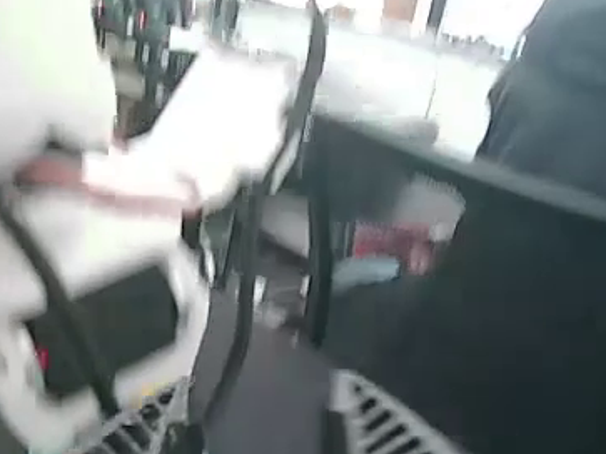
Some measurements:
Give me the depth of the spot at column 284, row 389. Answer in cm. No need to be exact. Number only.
53
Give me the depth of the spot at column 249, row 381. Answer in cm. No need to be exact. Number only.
53
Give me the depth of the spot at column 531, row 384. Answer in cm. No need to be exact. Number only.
72
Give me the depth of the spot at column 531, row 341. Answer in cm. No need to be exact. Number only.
71
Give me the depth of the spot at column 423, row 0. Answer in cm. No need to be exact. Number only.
290
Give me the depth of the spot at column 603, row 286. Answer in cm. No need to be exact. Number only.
67
